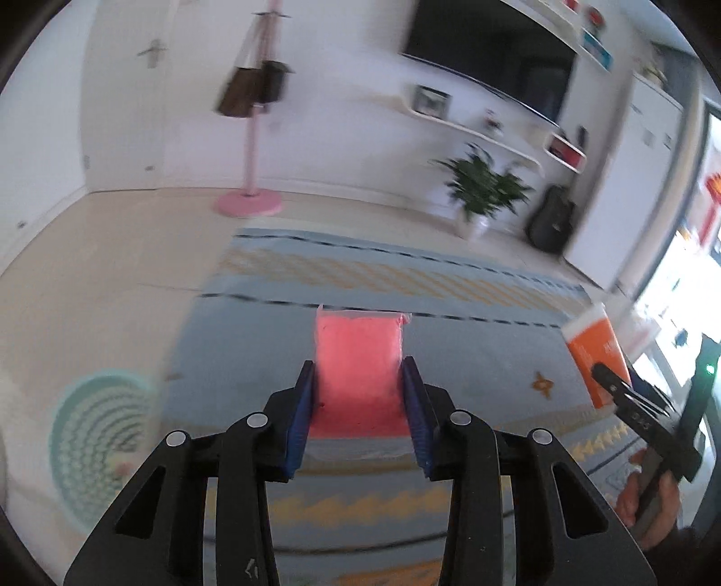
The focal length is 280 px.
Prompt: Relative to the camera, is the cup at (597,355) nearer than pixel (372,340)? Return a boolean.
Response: False

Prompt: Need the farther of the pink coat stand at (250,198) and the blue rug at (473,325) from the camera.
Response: pink coat stand

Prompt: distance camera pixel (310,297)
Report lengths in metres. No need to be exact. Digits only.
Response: 0.29

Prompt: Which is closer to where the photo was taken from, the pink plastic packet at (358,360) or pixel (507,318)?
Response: pink plastic packet at (358,360)

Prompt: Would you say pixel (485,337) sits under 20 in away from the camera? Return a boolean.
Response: True

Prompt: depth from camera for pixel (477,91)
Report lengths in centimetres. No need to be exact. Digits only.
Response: 115

